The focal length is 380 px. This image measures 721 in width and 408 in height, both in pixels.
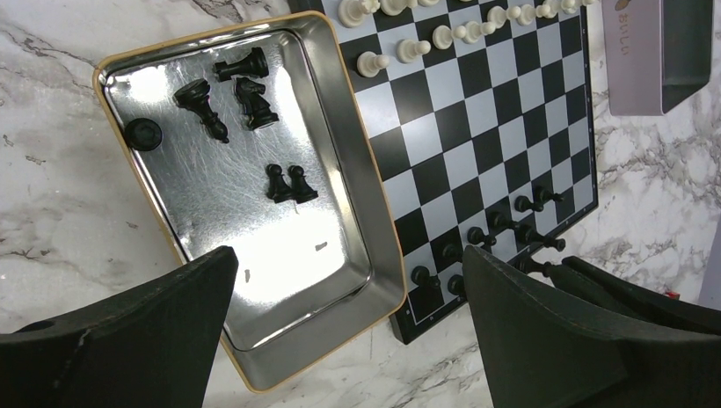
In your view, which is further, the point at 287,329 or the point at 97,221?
the point at 287,329

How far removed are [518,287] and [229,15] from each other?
21.3 centimetres

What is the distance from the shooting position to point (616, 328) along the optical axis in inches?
2.74

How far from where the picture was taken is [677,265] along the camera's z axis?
60.3 cm

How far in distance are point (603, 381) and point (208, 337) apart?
109 mm

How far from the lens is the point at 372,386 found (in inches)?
12.88

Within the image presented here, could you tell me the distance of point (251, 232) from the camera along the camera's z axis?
0.247 metres

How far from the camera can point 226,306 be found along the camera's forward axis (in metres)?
0.139

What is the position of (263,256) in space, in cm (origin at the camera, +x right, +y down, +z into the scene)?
(-6.4, 3.5, 25.4)

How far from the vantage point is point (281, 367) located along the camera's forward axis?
9.22 inches

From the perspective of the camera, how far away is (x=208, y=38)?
186mm

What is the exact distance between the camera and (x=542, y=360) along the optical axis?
8.3 centimetres

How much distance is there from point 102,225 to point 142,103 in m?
0.070

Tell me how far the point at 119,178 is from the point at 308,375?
0.628 feet

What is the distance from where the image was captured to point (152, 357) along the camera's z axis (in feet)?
0.297

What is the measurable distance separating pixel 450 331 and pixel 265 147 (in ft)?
0.812

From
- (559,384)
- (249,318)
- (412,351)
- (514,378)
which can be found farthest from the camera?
(412,351)

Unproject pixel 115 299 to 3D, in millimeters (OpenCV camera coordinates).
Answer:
(-60, 23, 93)

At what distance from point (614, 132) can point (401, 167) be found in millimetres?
318

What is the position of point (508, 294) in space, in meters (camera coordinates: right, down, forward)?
(0.040, 0.024, 0.102)

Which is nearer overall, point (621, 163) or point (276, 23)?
point (276, 23)

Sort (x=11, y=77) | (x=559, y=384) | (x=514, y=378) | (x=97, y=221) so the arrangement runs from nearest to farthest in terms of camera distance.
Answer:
(x=559, y=384), (x=514, y=378), (x=11, y=77), (x=97, y=221)
